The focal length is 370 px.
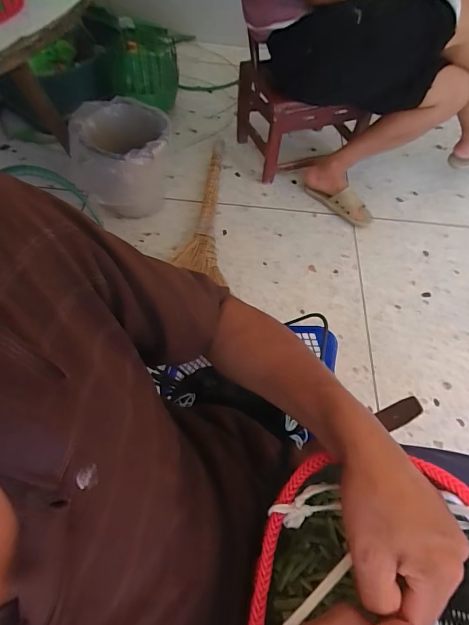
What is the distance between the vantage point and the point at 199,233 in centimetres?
115.9

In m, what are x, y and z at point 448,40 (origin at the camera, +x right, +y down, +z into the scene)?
(0.552, -0.703, 0.961)

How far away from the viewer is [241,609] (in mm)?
346

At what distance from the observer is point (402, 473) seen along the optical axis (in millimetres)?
260

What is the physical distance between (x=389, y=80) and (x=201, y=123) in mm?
768

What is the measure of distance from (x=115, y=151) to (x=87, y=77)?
0.657 m

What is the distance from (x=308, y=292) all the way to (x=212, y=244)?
1.098 ft

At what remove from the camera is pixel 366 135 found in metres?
1.191

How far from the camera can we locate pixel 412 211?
1.344m

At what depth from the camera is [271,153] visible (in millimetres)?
1278

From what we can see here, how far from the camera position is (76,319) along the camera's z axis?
0.790ft

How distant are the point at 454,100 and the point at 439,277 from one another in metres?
0.506

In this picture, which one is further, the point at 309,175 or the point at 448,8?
the point at 309,175

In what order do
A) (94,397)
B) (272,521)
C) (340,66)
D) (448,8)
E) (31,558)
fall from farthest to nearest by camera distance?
(340,66), (448,8), (272,521), (94,397), (31,558)

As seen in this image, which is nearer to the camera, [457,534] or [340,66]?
[457,534]

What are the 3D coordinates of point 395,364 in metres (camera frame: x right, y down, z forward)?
(0.449, 0.144, 1.034)

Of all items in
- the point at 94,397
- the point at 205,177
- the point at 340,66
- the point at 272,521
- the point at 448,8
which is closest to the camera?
the point at 94,397

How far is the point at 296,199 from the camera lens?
1.332 meters

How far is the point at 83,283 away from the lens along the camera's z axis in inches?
9.70

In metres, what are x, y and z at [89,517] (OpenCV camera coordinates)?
(-0.082, 0.116, 0.211)

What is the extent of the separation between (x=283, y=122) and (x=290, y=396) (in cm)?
107.5

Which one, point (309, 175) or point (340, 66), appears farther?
point (309, 175)

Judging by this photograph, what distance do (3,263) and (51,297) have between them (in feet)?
0.103
